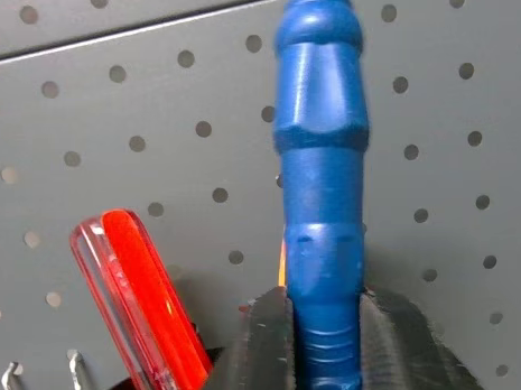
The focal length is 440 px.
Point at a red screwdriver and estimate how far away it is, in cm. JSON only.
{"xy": [143, 293], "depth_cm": 14.3}
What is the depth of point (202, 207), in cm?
20.0
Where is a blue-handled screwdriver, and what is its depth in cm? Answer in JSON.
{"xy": [318, 214], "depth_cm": 8.8}
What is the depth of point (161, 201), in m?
0.199
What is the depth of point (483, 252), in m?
0.209
